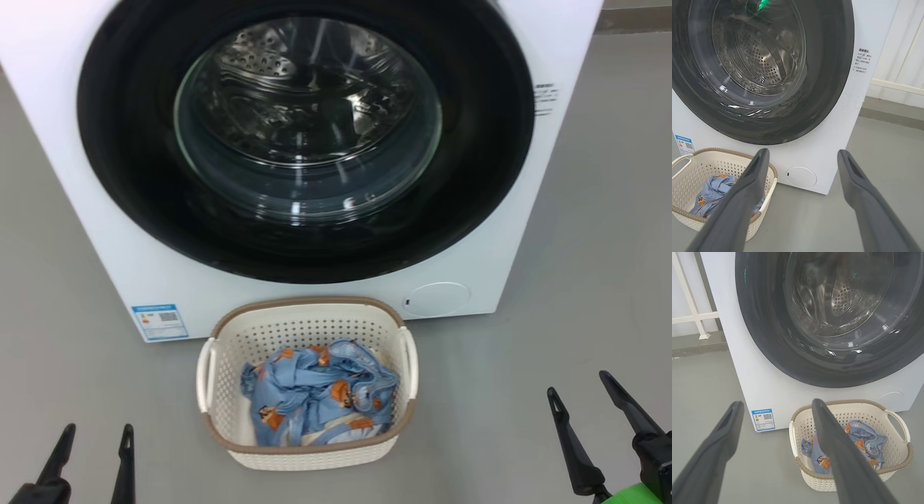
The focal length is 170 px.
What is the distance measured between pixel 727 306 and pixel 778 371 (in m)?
0.198

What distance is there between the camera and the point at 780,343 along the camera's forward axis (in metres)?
0.387

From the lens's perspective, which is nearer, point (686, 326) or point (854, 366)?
point (854, 366)

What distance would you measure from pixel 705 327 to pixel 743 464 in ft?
2.839

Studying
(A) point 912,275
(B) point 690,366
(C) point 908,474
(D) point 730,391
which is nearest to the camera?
(A) point 912,275

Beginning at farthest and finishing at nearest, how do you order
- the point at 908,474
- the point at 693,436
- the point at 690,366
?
the point at 690,366, the point at 693,436, the point at 908,474

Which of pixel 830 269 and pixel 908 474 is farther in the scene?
pixel 908 474

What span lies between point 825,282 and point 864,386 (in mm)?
317

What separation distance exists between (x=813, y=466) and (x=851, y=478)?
0.488 meters

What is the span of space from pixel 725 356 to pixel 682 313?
34.5 centimetres

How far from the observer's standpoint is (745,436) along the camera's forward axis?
60.2 cm

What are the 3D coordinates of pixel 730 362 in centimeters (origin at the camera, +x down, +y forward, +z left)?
(-8.4, 97.7, 39.8)

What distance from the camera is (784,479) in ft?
1.615

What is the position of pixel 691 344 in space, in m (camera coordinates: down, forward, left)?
(-0.204, 1.003, 0.659)

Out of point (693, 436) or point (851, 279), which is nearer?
point (851, 279)

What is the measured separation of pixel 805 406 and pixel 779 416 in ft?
0.298

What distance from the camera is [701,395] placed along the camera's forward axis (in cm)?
77.2

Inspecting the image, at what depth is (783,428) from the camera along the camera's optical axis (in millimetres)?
625

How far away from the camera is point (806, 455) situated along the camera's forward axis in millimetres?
516

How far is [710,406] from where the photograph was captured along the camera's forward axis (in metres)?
0.714

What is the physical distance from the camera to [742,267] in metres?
0.284

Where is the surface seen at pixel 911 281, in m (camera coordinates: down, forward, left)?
(-0.212, 0.391, -0.251)

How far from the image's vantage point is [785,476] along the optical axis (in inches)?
19.57
